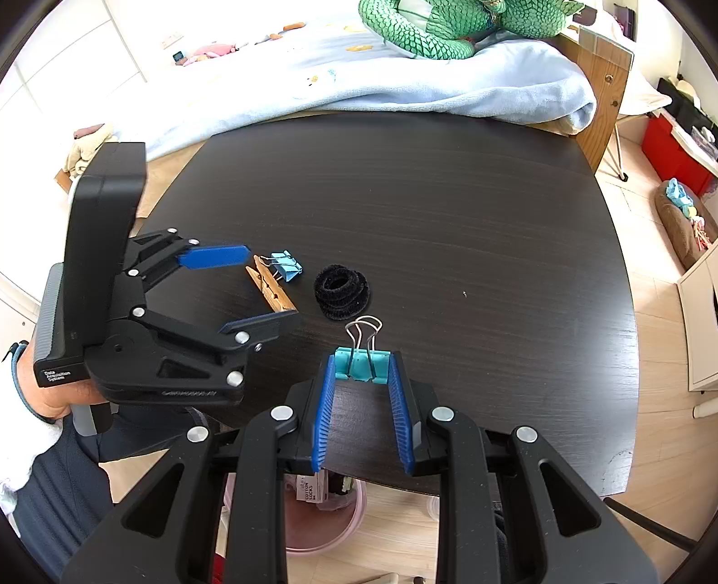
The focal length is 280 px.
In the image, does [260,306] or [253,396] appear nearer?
[253,396]

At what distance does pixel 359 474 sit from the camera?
140 mm

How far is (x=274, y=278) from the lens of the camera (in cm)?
21.4

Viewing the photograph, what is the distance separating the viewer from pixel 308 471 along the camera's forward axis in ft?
0.214

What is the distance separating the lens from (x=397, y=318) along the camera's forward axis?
184mm

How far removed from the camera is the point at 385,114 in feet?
1.034

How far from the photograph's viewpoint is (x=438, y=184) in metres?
0.236

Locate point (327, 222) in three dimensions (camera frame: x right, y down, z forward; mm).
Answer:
(-27, -61, 236)

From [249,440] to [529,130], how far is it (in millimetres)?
400

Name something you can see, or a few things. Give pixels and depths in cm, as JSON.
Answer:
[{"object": "teal binder clip", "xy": [362, 364], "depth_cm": 12.4}]

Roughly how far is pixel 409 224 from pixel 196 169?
1.147 ft

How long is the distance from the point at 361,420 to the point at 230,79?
855mm

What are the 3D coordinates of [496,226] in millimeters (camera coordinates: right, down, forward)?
(111, -53, 202)

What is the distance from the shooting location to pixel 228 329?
13.9cm

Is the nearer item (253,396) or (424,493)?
(424,493)

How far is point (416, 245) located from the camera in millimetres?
208

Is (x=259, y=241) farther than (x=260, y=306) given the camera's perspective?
Yes

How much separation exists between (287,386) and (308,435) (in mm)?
109
